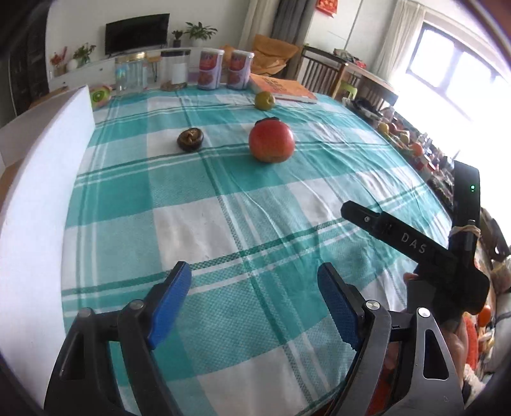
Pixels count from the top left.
lens-to-orange book at (283, 88) distance (mm) = 512
the red apple at (270, 139) aperture needed (mm) = 63
d(the orange book at (283, 88), the red apple at (270, 139)) (mm) = 385
depth to the red apple at (270, 139) (mm) = 252
